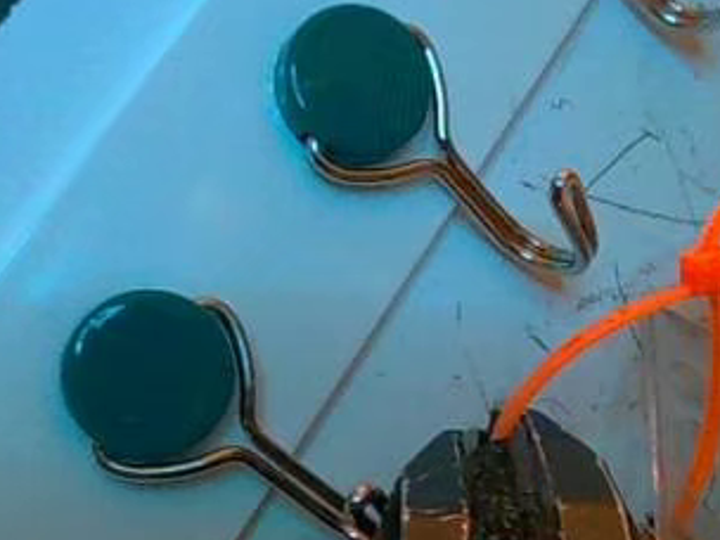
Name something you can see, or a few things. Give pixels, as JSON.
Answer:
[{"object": "orange zip tie", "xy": [635, 318]}]

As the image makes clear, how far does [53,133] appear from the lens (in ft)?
0.371

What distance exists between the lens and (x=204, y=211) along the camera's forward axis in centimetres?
11.6

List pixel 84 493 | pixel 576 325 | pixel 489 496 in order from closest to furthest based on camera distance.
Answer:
1. pixel 489 496
2. pixel 84 493
3. pixel 576 325

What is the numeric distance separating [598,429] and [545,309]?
1.8 centimetres

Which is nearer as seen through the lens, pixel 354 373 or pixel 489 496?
pixel 489 496

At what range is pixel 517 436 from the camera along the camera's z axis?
0.096 metres

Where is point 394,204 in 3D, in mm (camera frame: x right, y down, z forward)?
(4, -8, 122)

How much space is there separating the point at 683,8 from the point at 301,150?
60 millimetres

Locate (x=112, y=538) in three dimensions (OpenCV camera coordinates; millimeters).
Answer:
(-28, 30, 107)

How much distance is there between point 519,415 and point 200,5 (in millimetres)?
63

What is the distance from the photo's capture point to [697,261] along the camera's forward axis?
103 mm

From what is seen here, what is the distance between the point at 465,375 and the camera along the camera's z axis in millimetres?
122

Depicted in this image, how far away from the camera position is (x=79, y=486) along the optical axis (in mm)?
107

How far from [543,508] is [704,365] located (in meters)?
0.062

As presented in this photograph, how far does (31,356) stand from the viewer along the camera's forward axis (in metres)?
0.108

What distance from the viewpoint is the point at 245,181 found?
0.386 ft

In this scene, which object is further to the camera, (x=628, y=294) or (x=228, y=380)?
(x=628, y=294)
